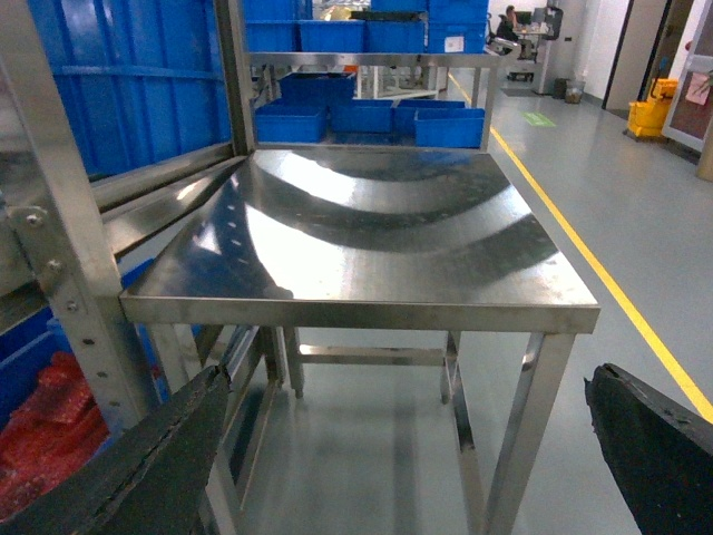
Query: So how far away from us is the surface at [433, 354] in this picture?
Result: About 52.5 inches.
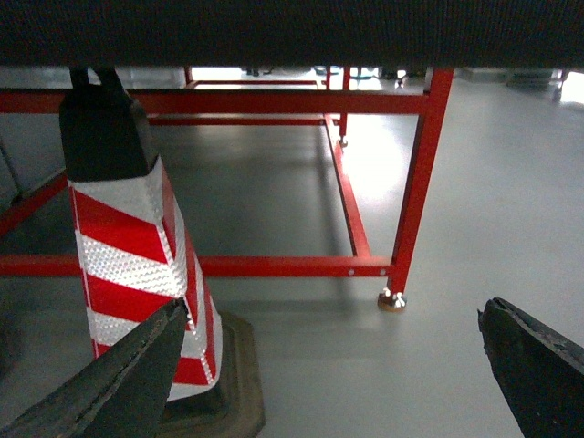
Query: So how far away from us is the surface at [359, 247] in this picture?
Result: About 38.6 inches.
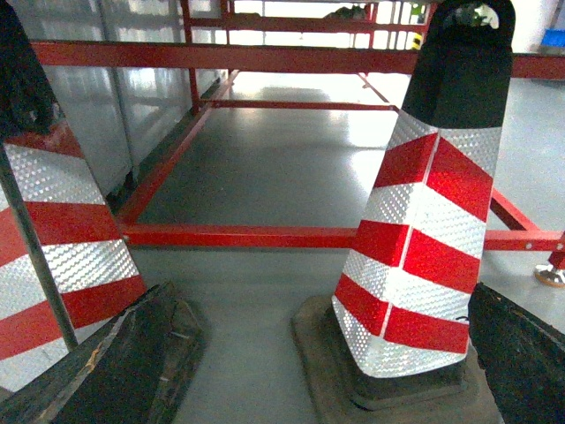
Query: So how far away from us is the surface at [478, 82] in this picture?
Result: About 16.5 inches.
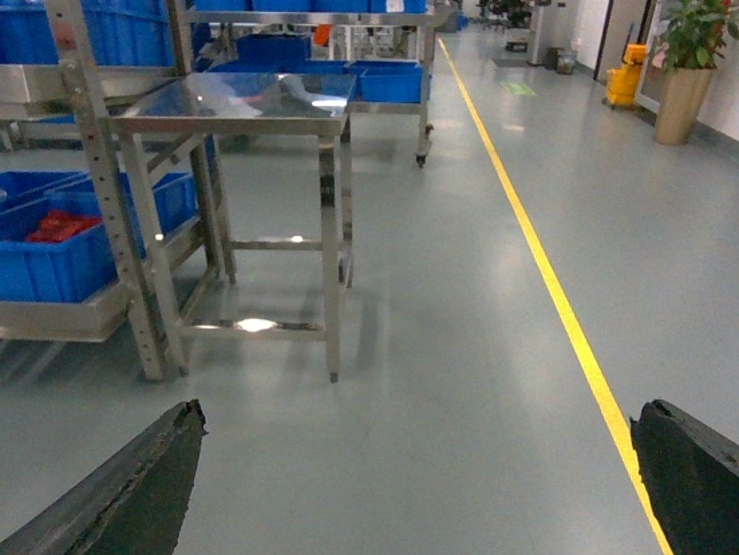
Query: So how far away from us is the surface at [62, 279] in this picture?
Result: About 51.3 inches.
